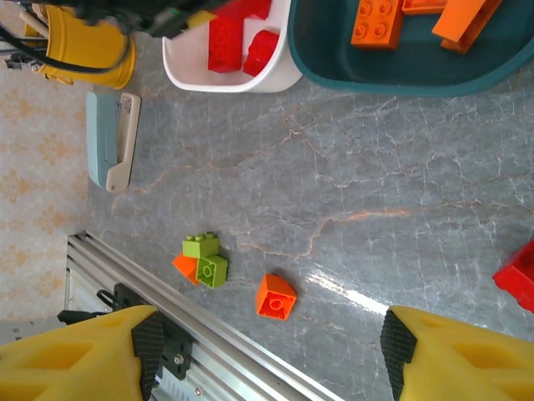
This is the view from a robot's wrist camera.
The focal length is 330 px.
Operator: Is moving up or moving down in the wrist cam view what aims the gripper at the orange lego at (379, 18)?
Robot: Up.
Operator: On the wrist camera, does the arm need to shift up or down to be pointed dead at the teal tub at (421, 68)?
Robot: Up.
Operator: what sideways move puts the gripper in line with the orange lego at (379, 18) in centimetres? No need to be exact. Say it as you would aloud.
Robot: Right: eight centimetres.
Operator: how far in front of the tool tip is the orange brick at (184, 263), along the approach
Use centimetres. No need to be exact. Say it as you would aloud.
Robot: Twenty-six centimetres.
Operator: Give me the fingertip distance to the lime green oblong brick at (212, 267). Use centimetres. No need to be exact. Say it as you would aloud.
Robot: Thirty centimetres.
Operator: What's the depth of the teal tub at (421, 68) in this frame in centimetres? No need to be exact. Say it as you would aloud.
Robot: Twenty-five centimetres.
